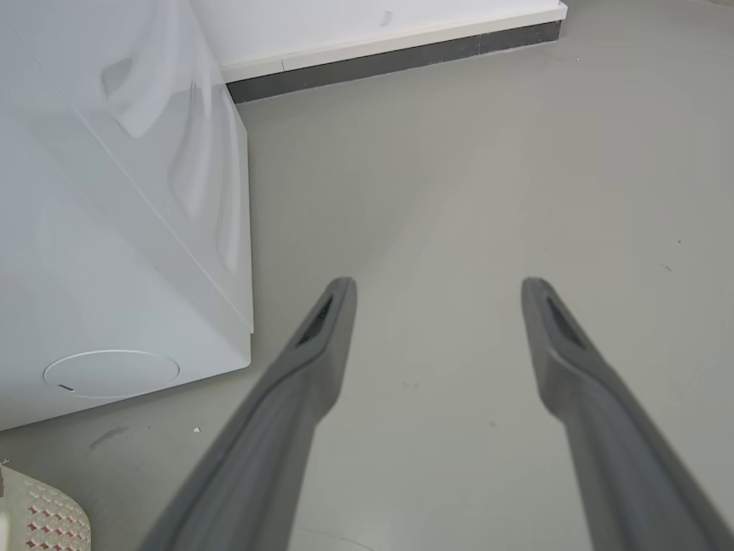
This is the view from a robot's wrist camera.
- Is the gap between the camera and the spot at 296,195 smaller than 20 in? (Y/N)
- N
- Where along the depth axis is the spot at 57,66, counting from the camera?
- The spot at 57,66 sits about 28 cm away.
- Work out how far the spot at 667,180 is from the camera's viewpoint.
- Estimated at 60 cm.
